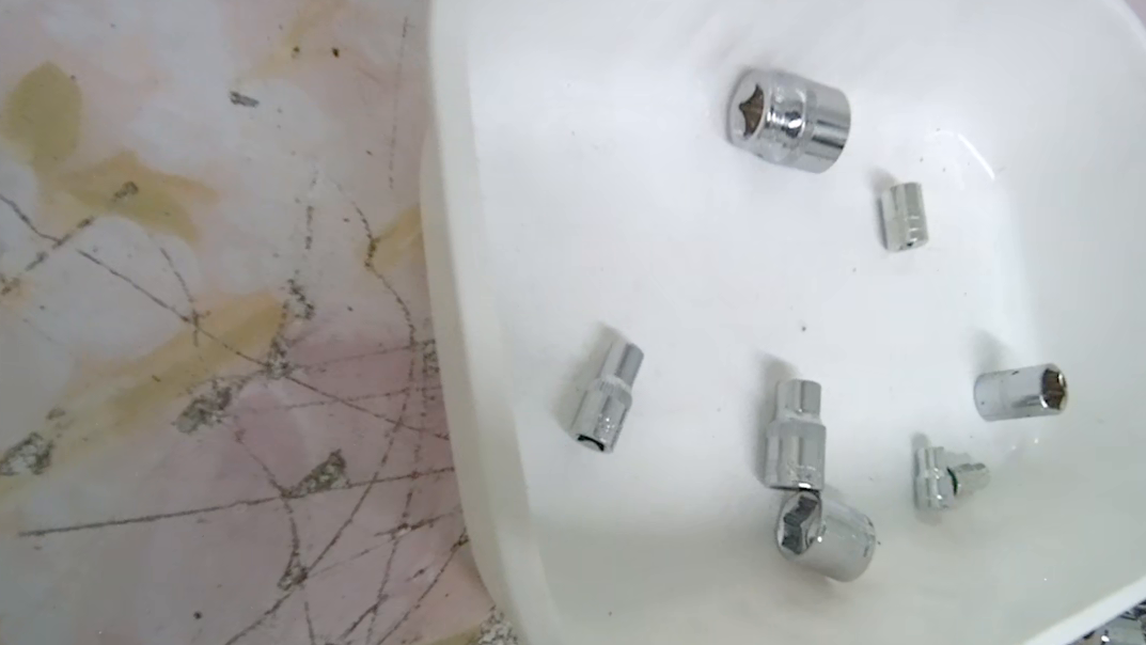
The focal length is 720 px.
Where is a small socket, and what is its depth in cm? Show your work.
Position in the image: (1022, 392)
Endpoints: (974, 397), (1067, 388)
Size in pixels = √((1067 − 974)² + (397 − 388)²) = 93 px
Real size ≈ 3.1 cm
Depth = focal length × real size ÷ size in pixels = 720 × 3.1 ÷ 93 = 24.0 cm
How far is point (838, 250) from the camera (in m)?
0.232
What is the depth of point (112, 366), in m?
0.139
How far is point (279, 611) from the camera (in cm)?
14.8
